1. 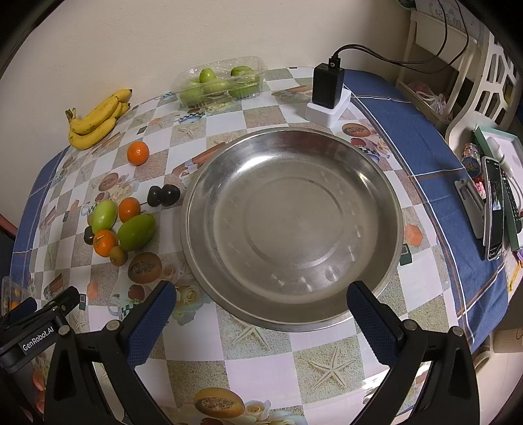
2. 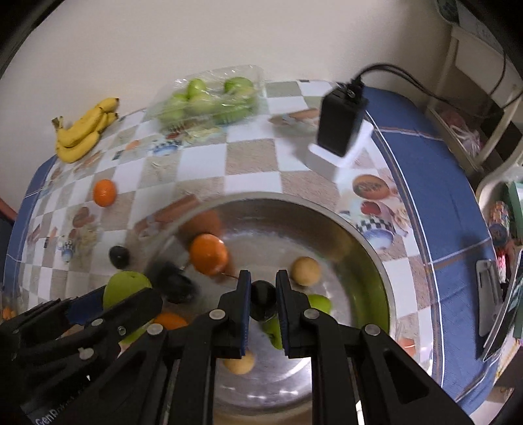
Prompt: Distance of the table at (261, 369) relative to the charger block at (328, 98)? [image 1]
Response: 36.2 centimetres

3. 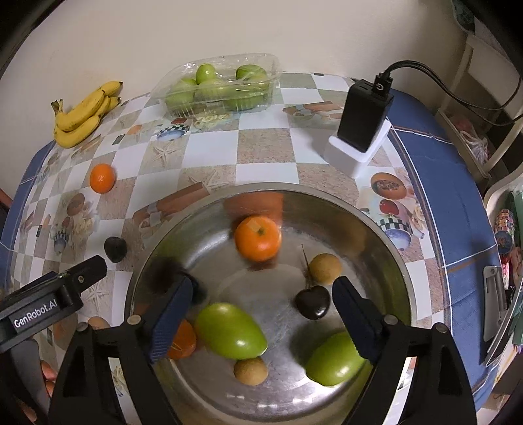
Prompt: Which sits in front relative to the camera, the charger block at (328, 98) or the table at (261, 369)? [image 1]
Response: The table

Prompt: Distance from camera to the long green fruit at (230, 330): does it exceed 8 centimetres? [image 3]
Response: Yes

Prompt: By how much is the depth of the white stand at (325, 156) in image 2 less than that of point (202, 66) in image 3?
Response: 5.2 centimetres

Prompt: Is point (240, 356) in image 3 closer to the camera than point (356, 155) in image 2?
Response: Yes

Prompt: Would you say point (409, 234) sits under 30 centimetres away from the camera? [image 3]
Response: Yes

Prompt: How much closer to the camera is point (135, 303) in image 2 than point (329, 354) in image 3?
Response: 2.6 centimetres

